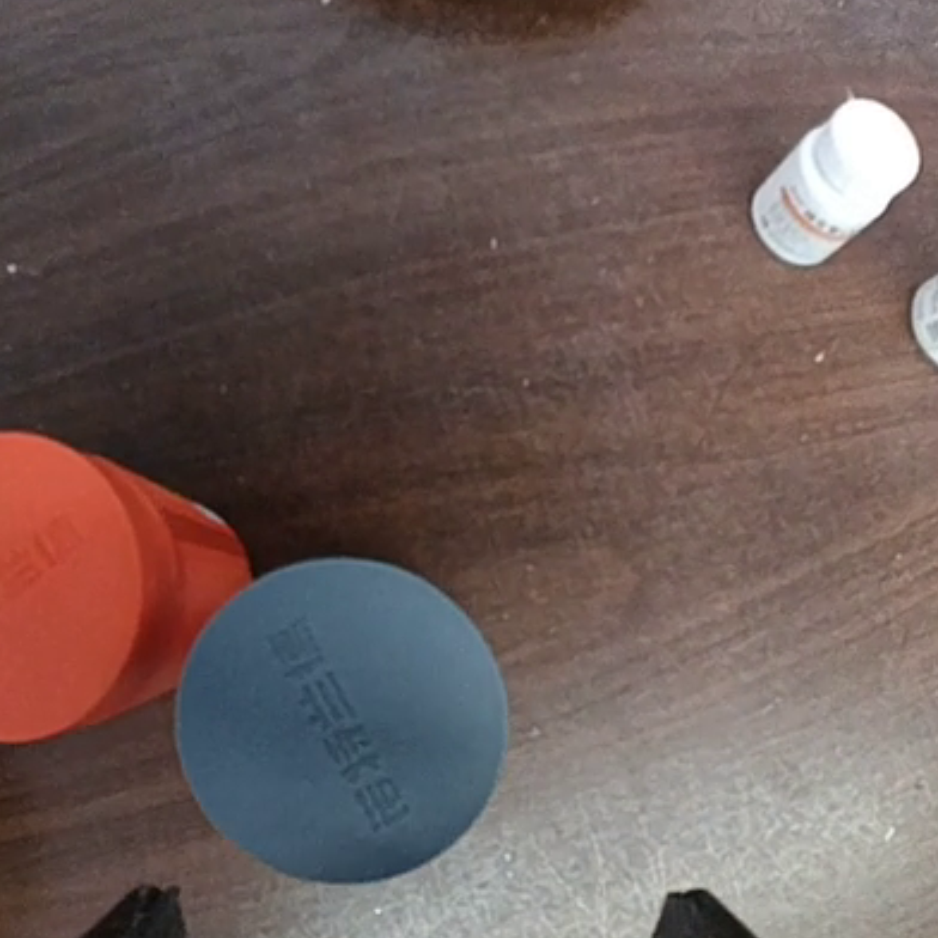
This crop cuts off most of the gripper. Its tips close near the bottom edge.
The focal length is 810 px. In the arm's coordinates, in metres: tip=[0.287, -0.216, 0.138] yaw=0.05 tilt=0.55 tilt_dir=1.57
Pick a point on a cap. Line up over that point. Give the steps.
Cap: at (340, 723)
Going straight down, the gripper lands at: (417, 881)
Offset right in the picture: about -0.012 m
Offset up in the picture: about 0.026 m
Picture right, in the arm's axes = (cos(yaw), sin(yaw)) = (cos(0.05), sin(0.05)) = (0.999, 0.050)
Picture up, in the arm's axes = (-sin(yaw), cos(yaw)) = (-0.050, 0.999)
Move = offset right * picture right + offset up * picture up = -0.012 * (0.999, 0.050) + 0.026 * (-0.050, 0.999) = (-0.013, 0.025) m
New position = tip + move = (0.287, -0.216) + (-0.013, 0.025) = (0.274, -0.191) m
Distance to move = sqrt((-0.013)^2 + 0.025^2) = 0.028 m
Lined up before moving (within 0.02 m)? 0.028 >= 0.02, so no
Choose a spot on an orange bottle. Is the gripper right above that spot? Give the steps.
Orange bottle: at (49, 585)
Going straight down, the gripper lands at: (417, 881)
Offset right in the picture: about -0.060 m
Offset up in the picture: about 0.045 m
Picture right, in the arm's axes = (cos(yaw), sin(yaw)) = (cos(0.05), sin(0.05)) = (0.999, 0.050)
Picture up, in the arm's axes = (-sin(yaw), cos(yaw)) = (-0.050, 0.999)
Move = offset right * picture right + offset up * picture up = -0.060 * (0.999, 0.050) + 0.045 * (-0.050, 0.999) = (-0.062, 0.042) m
New position = tip + move = (0.287, -0.216) + (-0.062, 0.042) = (0.225, -0.174) m
Distance to move = sqrt((-0.062)^2 + 0.042^2) = 0.075 m
Lined up (within 0.02 m)? 0.075 >= 0.02, so no
